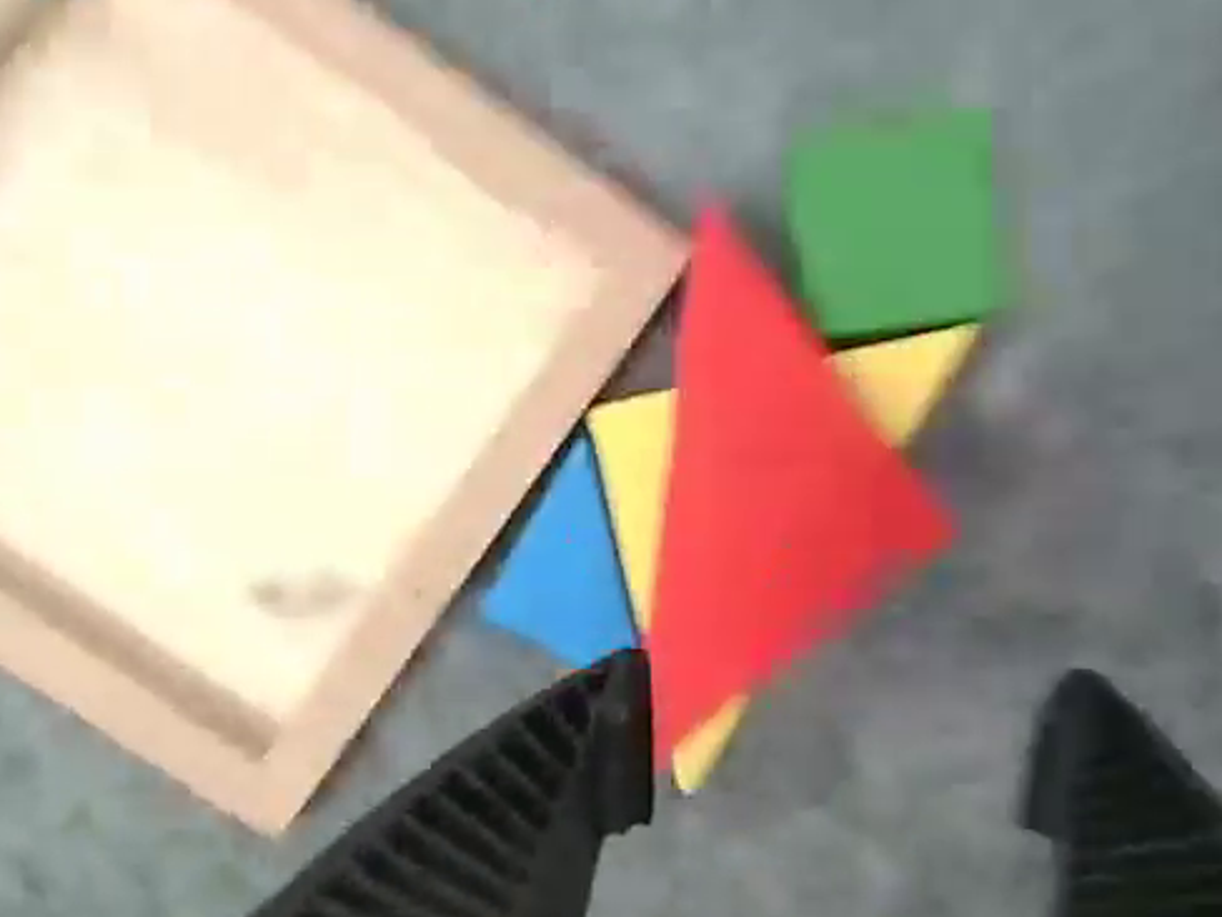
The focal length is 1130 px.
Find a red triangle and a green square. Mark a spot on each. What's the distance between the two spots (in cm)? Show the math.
Red triangle: pixel (775, 472), depth ≈ 20.3 cm
Green square: pixel (892, 219), depth ≈ 21.1 cm
Offset across the image ≈ 5.2 cm
Depth offset = 21.1 - 20.3 = 0.8 cm
Straight-line distance = √(offset across the image² + depth offset²) = √(5.2² + 0.8²) = 5.3 cm
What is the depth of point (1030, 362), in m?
0.222
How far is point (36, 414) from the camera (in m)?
0.203
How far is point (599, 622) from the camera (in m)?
0.207
